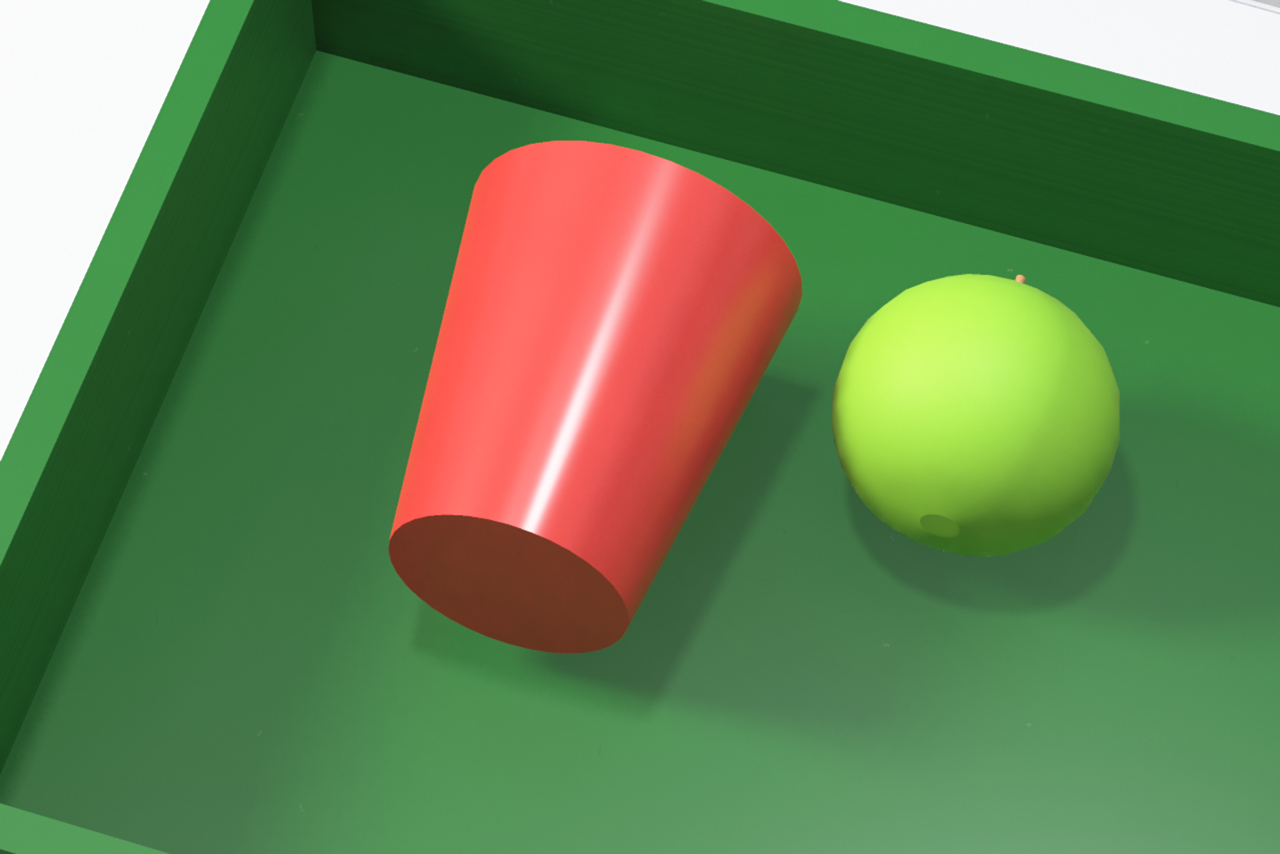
The direct distance between the surface at [976, 150] and the cup at [583, 388] works out to 0.155 meters.
In this image, the depth of the cup at [583, 388] is roughly 1.117 meters.
Taking depth into account, the surface at [716, 138] and the surface at [1231, 358] are 0.155 meters apart.
The distance between the lens and the surface at [1105, 102] is 1.175 meters.
The photo places the surface at [1231, 169] at a depth of 1.180 meters.
Looking through the camera, the surface at [976, 150] is about 1.210 meters away.
In this image, the depth of the surface at [716, 138] is roughly 1.244 meters.
A string stretched from the surface at [1105, 102] to the surface at [880, 262] would measure 0.091 meters.
